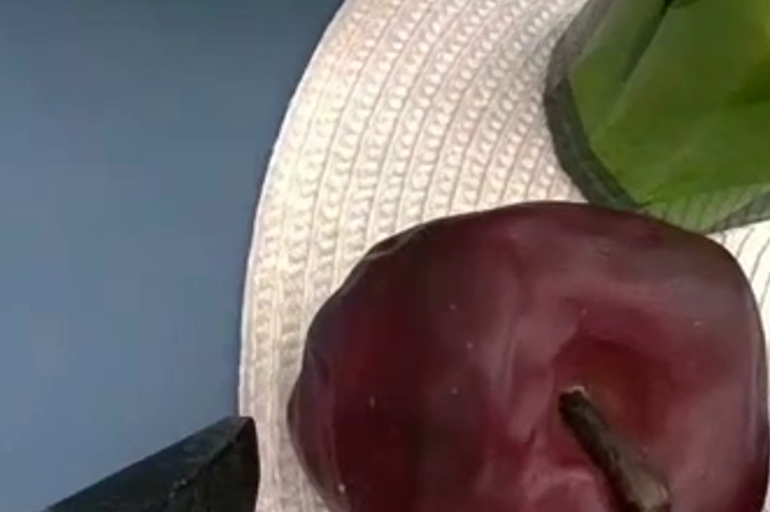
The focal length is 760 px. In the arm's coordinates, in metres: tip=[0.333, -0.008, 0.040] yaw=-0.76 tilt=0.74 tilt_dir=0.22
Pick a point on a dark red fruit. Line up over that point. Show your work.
Dark red fruit: at (531, 436)
Going straight down, the gripper lands at: (515, 460)
Error right in the picture ≈ -0.012 m (measured parallel to the ground, though from here the point appears right of the landing spot)
Error up in the picture ≈ 0.001 m
Picture right, in the arm's axes = (cos(yaw), sin(yaw)) = (cos(-0.76), sin(-0.76)) = (0.725, -0.689)
Picture up, in the arm's axes = (-sin(yaw), cos(yaw)) = (0.689, 0.725)
Move = error right × picture right + error up × picture up = -0.012 × (0.725, -0.689) + 0.001 × (0.689, 0.725) = (-0.008, 0.009) m
Target = tip + move = (0.333, -0.008) + (-0.008, 0.009) = (0.325, 0.001) m
Length of the move = √((-0.008)² + 0.009²) = 0.012 m
Lined up before moving (within 0.02 m)? 0.012 < 0.02, so yes
